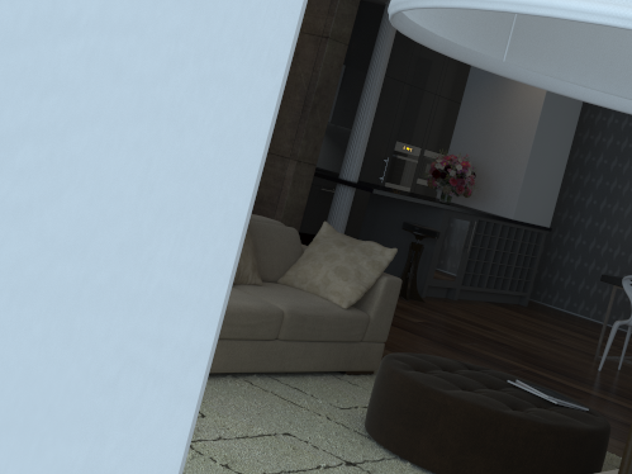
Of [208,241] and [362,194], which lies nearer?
[208,241]

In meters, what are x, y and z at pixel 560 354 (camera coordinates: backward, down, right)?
(-9.58, 0.98, 2.07)

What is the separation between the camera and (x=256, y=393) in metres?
5.25

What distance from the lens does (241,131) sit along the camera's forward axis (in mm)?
273

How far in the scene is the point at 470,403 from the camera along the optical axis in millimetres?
4613

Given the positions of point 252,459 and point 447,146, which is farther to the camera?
point 447,146

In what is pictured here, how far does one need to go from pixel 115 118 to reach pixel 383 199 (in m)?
11.2

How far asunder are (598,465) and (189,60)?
15.9 feet

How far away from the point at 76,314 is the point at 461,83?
14868mm

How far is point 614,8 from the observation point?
32.1 inches

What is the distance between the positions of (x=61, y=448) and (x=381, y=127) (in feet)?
44.3

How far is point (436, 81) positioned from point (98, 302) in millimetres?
14329

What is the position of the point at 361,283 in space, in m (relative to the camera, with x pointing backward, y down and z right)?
(-6.19, 0.25, 0.25)

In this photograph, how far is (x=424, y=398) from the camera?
4702 mm

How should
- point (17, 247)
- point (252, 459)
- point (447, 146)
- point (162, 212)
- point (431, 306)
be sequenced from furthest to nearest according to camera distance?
point (447, 146)
point (431, 306)
point (252, 459)
point (162, 212)
point (17, 247)

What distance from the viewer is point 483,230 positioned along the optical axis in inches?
460

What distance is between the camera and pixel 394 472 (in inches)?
180

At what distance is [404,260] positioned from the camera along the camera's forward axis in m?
11.2

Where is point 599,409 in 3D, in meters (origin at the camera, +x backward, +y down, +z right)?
(-7.38, 1.12, 1.84)

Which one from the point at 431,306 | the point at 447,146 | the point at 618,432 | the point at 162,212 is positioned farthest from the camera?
the point at 447,146

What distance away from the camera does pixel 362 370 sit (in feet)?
20.7

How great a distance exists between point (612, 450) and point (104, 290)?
6.29 meters

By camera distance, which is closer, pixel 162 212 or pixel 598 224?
pixel 162 212
